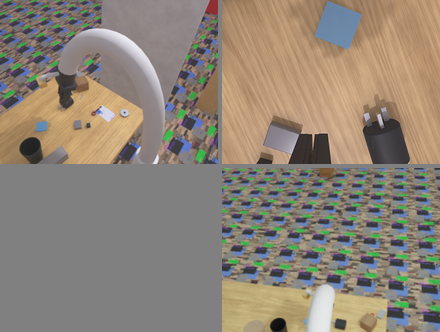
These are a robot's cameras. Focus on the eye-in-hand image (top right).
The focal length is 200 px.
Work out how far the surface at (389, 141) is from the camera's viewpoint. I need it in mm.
It's 223 millimeters away.
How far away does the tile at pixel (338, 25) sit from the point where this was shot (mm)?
It's about 251 millimeters away.
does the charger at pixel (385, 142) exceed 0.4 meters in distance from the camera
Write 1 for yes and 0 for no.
0
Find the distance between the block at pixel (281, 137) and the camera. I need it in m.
0.250 meters.
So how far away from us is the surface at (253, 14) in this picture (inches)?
About 9.9 inches.
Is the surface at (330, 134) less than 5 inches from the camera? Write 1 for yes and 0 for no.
0
